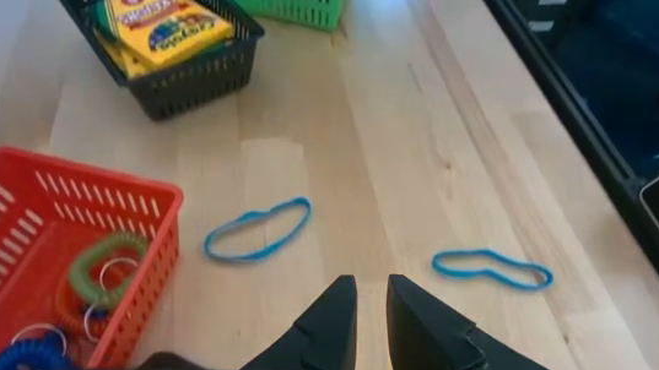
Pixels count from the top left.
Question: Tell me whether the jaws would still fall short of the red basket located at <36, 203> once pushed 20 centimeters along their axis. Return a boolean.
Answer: False

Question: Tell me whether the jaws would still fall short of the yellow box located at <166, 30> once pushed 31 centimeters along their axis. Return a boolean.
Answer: False

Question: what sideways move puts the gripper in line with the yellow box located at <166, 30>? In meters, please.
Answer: 0.137 meters left

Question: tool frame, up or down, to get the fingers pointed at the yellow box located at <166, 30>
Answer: Up

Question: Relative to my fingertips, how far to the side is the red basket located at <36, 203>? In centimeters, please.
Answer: 19.3 centimeters left

